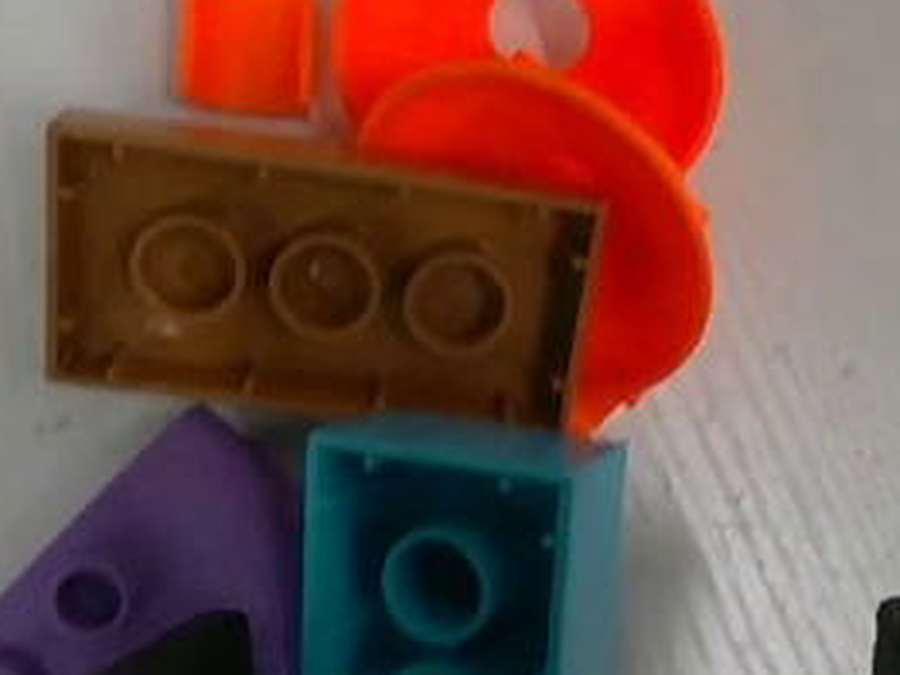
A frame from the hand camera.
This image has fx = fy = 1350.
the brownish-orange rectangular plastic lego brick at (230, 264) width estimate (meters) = 0.032
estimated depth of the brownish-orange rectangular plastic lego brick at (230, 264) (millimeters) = 160
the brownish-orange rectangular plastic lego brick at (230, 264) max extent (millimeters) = 62
